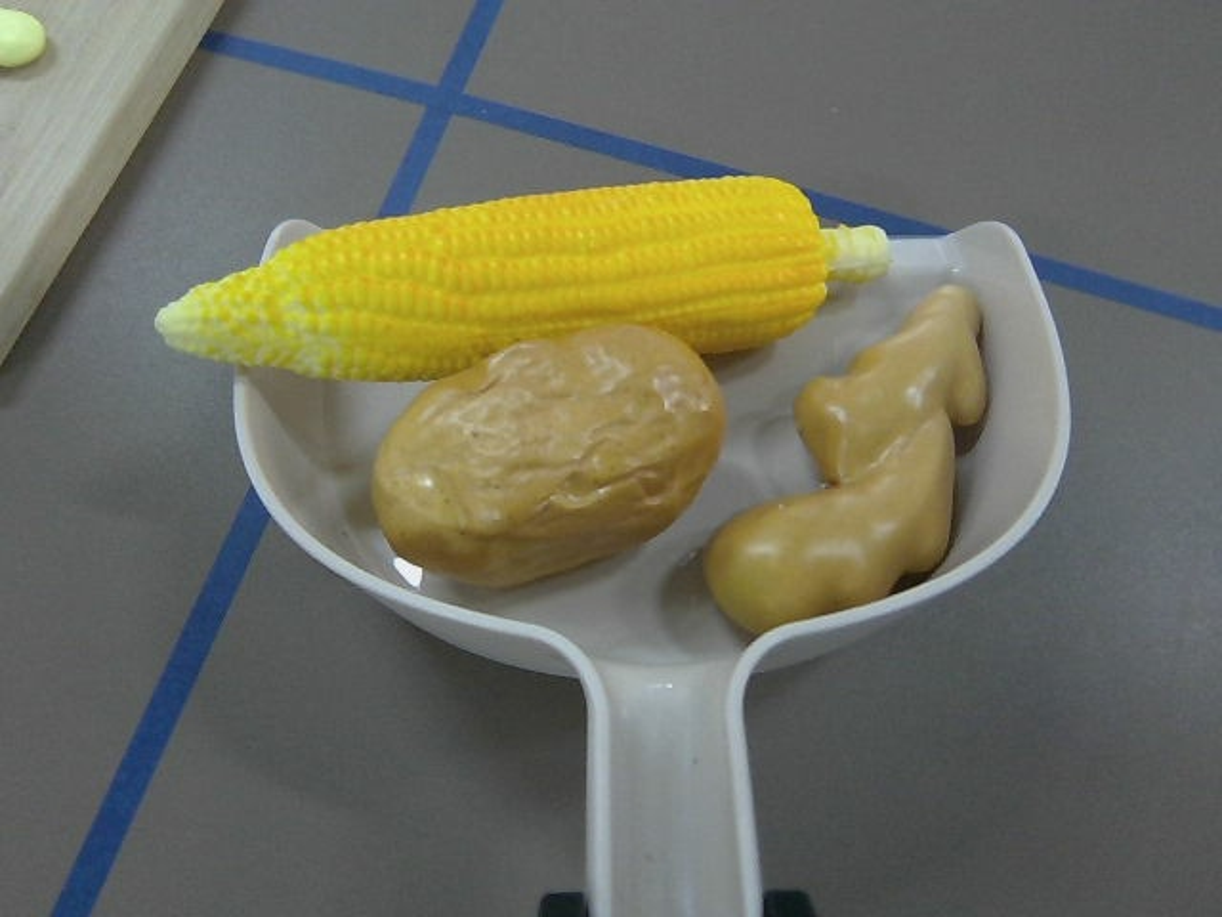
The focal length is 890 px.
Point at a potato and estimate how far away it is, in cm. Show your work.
Location: (548, 457)
Edges: (376, 514), (721, 395)
Span in the image = sqrt((721 - 376)^2 + (514 - 395)^2) = 365 px
Real span: about 8.6 cm
Distance from the camera = focal length * real span / span in the image = 890 * 8.6 / 365 = 21.0 cm
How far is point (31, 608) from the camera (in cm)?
26.0
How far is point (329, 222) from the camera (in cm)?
30.9
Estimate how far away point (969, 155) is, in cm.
32.8
